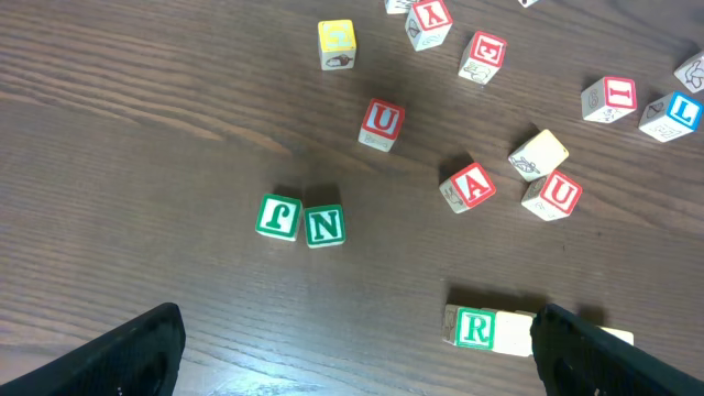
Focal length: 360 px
the spot at (498, 196) depth from viewpoint: 12.7 inches
more remote of the spot at (575, 338) and the spot at (240, 262): the spot at (240, 262)
the spot at (320, 189) distance to camera: 12.2 inches
true distance the spot at (498, 196) to the spot at (240, 262): 9.2 inches
the spot at (187, 296) / the spot at (86, 230) distance: 3.9 inches
